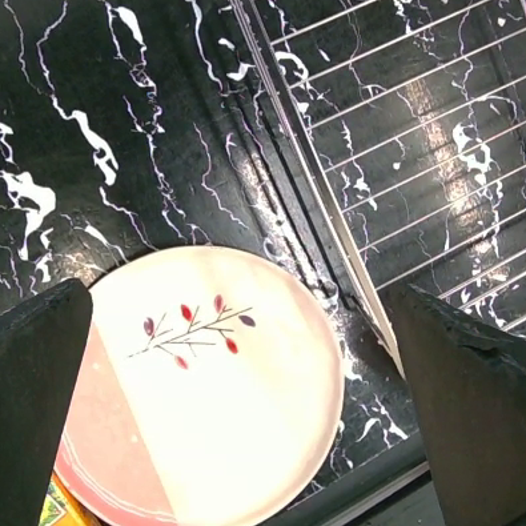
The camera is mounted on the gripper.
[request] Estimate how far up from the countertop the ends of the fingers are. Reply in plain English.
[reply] I'd estimate 21 centimeters.
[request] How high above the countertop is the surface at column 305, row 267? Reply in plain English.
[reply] Its height is 0 centimeters.
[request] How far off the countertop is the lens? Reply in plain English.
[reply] The camera is at 36 centimeters.
